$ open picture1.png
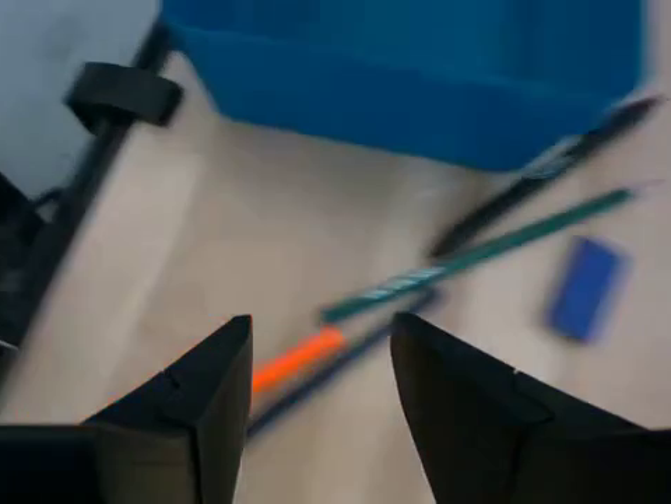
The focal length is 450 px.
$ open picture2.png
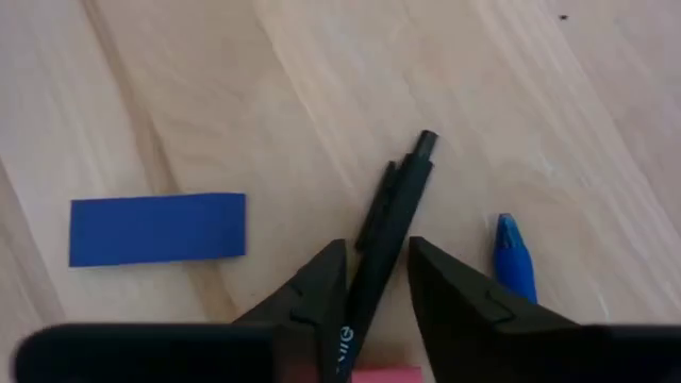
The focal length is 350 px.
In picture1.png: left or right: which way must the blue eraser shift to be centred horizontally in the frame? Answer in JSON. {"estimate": "left"}
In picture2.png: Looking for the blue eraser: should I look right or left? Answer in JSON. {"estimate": "left"}
